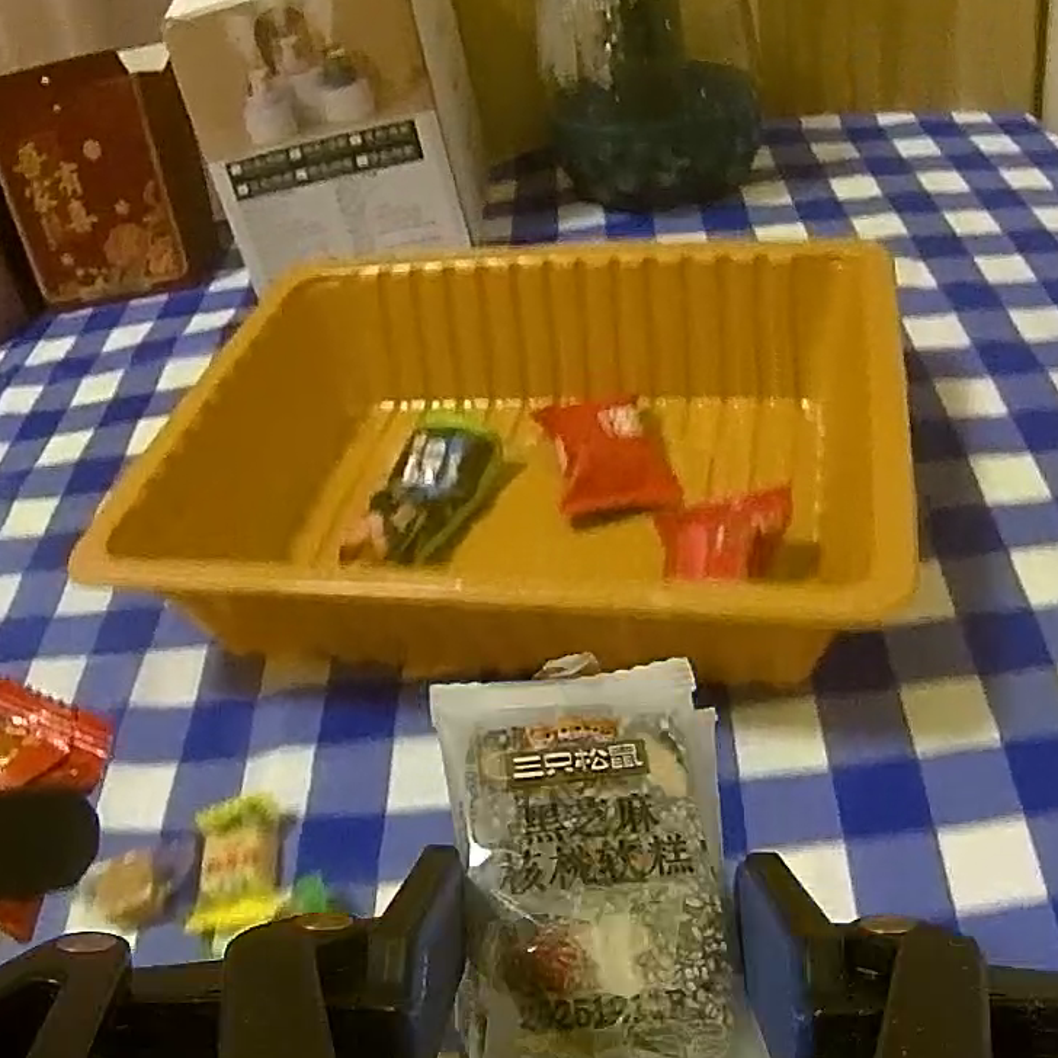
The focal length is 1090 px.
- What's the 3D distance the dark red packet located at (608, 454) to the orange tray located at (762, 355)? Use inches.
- Approx. 3.4 in.
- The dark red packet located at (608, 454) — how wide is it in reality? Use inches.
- Approx. 1.6 in.
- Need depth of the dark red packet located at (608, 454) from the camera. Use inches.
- Approx. 16.2 in.
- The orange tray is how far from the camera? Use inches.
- Approx. 17.5 in.
